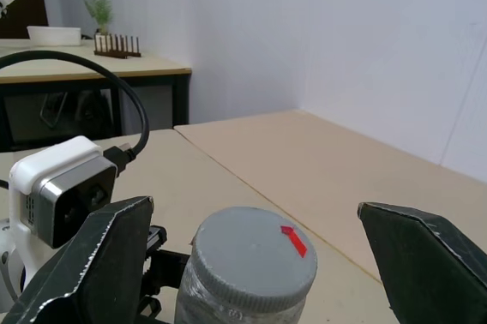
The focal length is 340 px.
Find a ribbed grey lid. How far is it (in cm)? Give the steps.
Location: (249, 265)
Edges: (197, 231), (310, 288)
Size in pixels = √((310 - 197)² + (288 - 231)²) = 127 px
True size ≈ 5.1 cm
Depth = focal length · true size / size in pixels = 340 · 5.1 / 127 = 13.7 cm
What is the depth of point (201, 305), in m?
0.136
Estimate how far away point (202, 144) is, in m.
0.668
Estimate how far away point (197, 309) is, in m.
0.138
